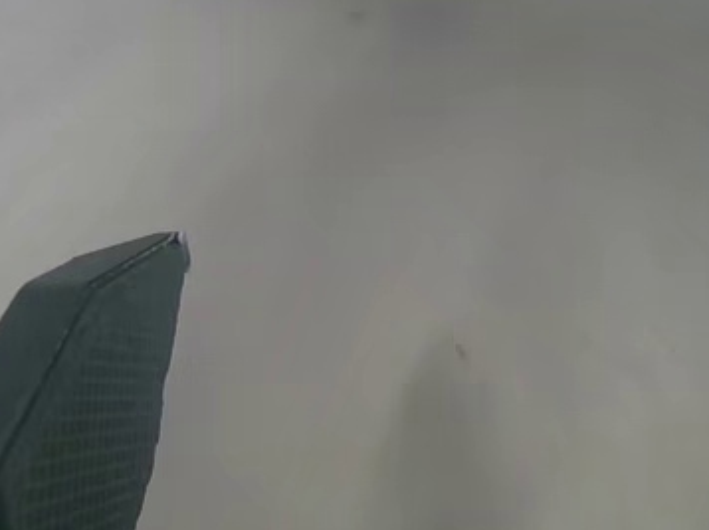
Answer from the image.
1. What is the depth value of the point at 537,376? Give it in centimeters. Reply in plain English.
The distance from the camera to the point at 537,376 is 17.0 cm.
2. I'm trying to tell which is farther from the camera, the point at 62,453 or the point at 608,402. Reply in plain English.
From the camera's viewpoint, the farther of the point at 62,453 and the point at 608,402 is the point at 608,402.
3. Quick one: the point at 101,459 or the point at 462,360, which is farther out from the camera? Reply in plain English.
Depth comparison of the point at 462,360 and the point at 101,459: the farther is the point at 462,360.
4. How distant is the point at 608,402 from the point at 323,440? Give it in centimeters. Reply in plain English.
The distance separating the point at 323,440 and the point at 608,402 is roughly 6.0 cm.
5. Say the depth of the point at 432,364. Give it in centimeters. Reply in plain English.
Seen from the camera, the point at 432,364 lies at a depth of 17.5 cm.
